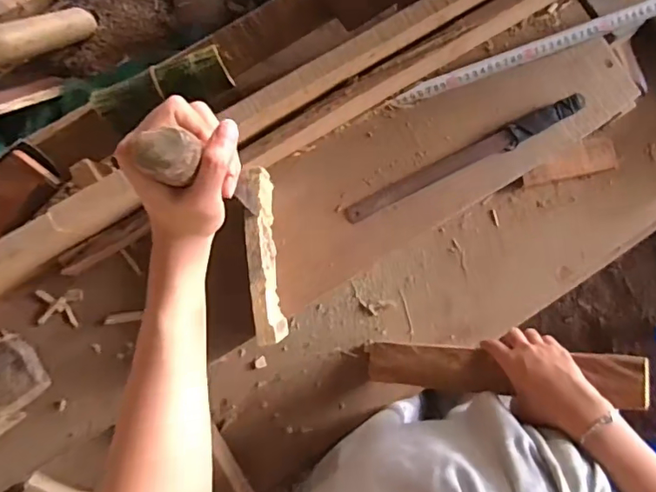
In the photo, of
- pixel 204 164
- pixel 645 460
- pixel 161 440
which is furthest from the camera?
pixel 645 460

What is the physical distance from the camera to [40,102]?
1.23 meters

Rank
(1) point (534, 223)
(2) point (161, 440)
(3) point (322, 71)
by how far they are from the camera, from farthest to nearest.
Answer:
(1) point (534, 223) → (3) point (322, 71) → (2) point (161, 440)

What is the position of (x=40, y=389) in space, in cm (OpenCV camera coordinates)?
(-29.3, 14.6, 59.6)

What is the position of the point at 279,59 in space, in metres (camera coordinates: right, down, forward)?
(-0.061, -0.249, 0.659)

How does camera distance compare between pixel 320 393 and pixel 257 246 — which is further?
pixel 320 393

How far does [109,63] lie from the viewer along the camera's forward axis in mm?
1339

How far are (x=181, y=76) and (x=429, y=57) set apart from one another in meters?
0.30

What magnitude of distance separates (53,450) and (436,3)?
62.2 cm

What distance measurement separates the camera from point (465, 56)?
1.820ft

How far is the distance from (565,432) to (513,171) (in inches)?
11.01

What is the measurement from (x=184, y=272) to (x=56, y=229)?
0.24m

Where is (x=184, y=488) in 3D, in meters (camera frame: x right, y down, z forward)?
(-0.084, 0.147, 0.342)

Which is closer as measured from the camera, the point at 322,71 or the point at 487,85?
the point at 322,71

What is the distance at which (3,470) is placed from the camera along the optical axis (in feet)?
2.04

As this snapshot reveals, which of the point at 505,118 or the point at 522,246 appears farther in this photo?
the point at 522,246

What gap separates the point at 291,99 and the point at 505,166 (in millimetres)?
253

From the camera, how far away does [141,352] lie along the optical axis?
0.35 metres

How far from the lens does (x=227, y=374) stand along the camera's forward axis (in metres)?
0.67

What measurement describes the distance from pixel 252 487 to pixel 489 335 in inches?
13.37

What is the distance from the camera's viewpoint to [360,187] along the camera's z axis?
572 mm

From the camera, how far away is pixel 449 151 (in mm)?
558

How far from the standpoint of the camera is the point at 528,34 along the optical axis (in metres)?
0.56
